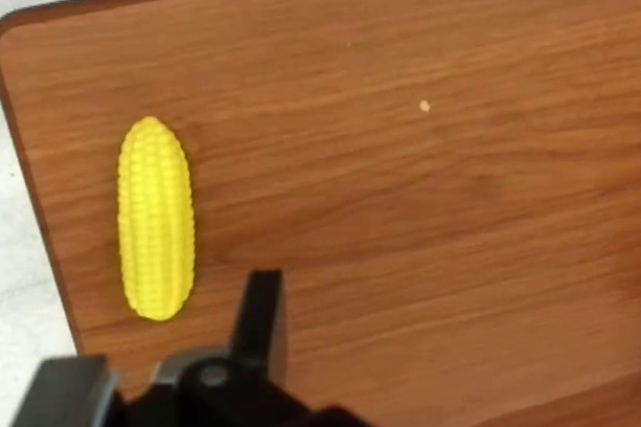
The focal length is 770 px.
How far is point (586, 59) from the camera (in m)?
0.389
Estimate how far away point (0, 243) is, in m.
1.011
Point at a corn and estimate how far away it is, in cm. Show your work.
Position in the image: (156, 226)
Opposite edges: (150, 117), (160, 321)
Size in the image = √((160 - 150)² + (321 - 117)²) = 204 px
Actual size ≈ 9.5 cm
Distance from the camera = focal length · actual size / size in the image = 770 · 9.5 / 204 = 35.9 cm
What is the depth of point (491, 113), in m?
0.386
